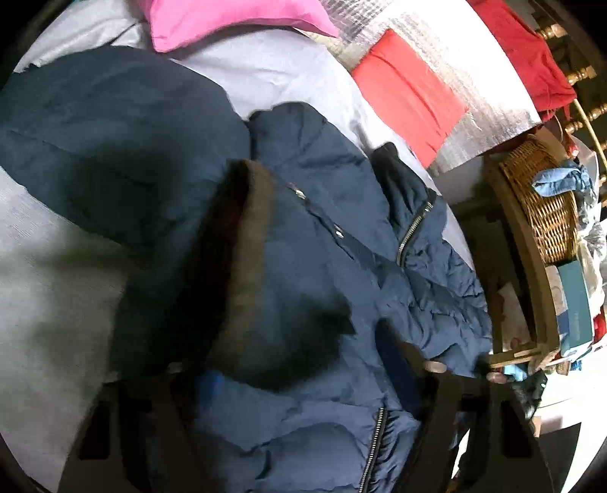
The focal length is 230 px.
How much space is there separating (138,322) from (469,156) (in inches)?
42.79

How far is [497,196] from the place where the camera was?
0.637m

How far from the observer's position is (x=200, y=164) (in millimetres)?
122

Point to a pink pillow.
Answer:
(227, 19)

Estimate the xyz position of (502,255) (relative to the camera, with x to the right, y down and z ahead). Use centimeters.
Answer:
(88.5, -1.4, 75.1)

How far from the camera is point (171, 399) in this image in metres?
0.051

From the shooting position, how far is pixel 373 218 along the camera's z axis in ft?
0.751

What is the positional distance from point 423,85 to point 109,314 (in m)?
0.859

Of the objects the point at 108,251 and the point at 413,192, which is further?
the point at 413,192

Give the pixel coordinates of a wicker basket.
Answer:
(546,212)

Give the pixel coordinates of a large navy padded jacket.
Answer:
(341,235)

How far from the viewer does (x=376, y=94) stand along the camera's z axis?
48.4cm

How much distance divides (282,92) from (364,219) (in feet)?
0.761

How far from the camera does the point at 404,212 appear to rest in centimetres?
24.5

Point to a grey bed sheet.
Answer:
(49,273)

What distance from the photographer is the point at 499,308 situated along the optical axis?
0.661 m

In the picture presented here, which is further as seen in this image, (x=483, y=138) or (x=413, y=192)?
(x=483, y=138)

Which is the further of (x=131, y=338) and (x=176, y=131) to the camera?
(x=176, y=131)

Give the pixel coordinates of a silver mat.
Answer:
(474,64)

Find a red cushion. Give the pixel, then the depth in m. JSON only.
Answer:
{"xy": [410, 94], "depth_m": 0.510}

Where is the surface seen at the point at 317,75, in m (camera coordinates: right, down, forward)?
(0.025, -0.325, 0.317)

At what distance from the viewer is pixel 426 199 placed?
242 millimetres

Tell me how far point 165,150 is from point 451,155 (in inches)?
39.61
